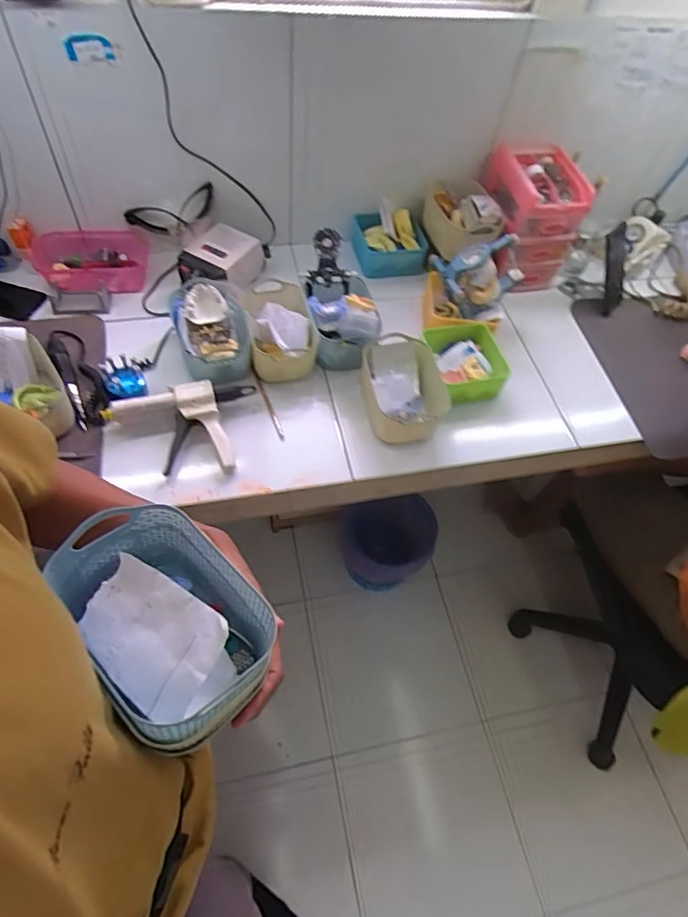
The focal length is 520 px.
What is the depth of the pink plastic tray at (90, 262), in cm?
99.1
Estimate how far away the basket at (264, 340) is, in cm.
93.3
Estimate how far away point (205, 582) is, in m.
0.38
